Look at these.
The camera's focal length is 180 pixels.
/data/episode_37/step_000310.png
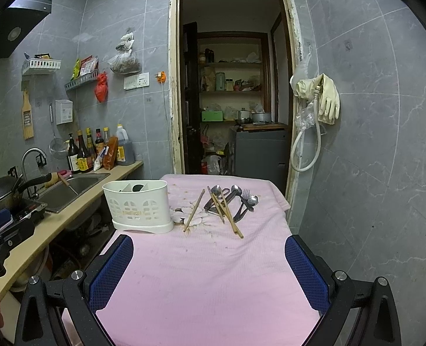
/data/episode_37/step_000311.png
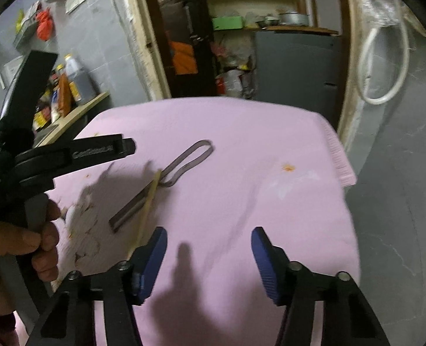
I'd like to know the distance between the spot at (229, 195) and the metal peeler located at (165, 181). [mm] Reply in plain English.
They're about 71 millimetres apart.
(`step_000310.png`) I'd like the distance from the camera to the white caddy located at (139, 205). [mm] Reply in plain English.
About 415 millimetres from the camera.
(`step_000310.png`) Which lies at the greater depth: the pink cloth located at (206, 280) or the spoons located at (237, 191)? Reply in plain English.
The more distant is the spoons.
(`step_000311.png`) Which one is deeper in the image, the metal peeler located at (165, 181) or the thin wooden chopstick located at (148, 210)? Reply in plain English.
The metal peeler.
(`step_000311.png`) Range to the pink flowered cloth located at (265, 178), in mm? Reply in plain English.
That's 176 millimetres.
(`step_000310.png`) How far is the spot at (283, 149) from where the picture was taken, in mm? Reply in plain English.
1371 millimetres or so.
